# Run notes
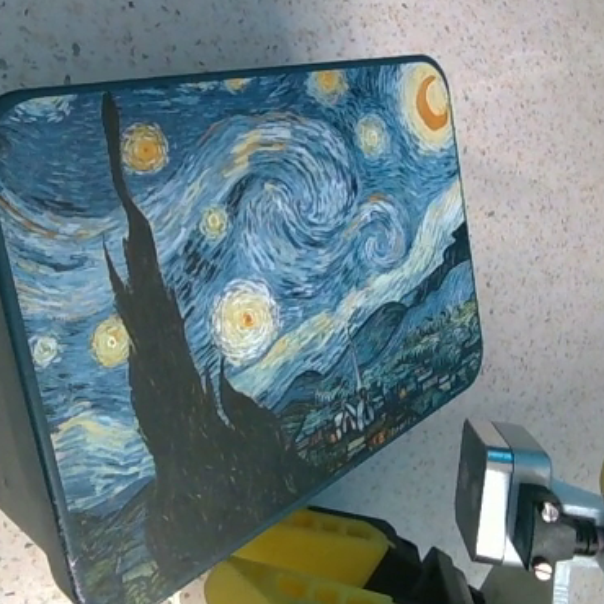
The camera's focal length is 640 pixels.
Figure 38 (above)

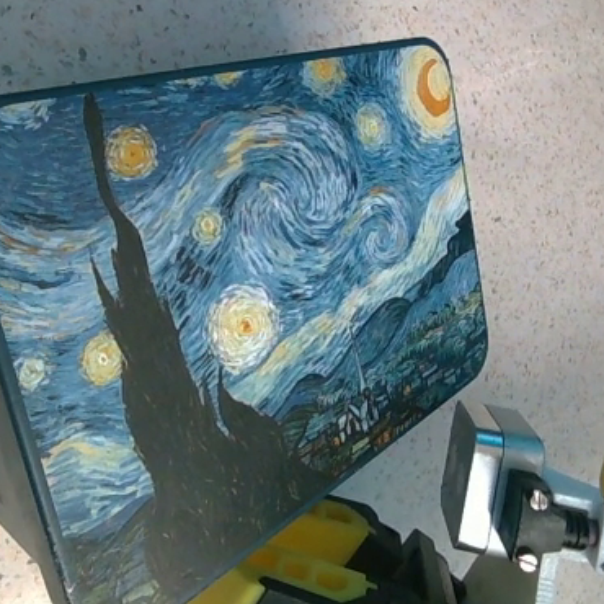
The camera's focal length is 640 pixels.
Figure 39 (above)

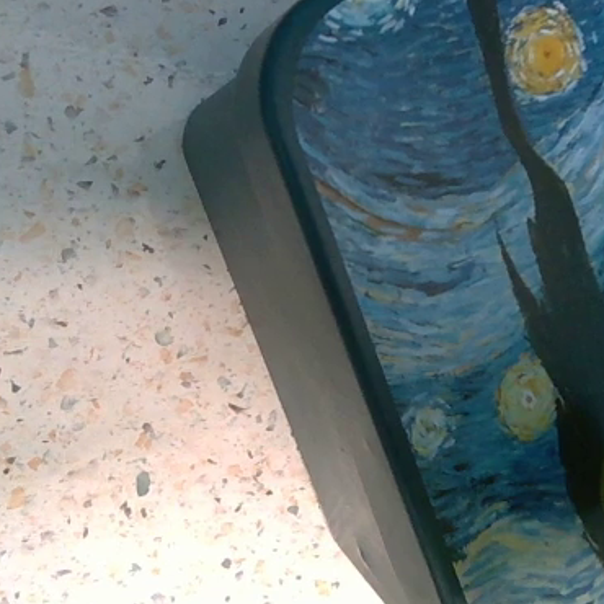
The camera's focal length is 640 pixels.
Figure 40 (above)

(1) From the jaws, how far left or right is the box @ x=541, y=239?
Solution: 3.5 centimetres to the right
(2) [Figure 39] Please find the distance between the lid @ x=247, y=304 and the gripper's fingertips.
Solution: 7.8 centimetres
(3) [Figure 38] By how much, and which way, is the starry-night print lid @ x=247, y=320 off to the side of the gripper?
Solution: 1.2 centimetres to the left
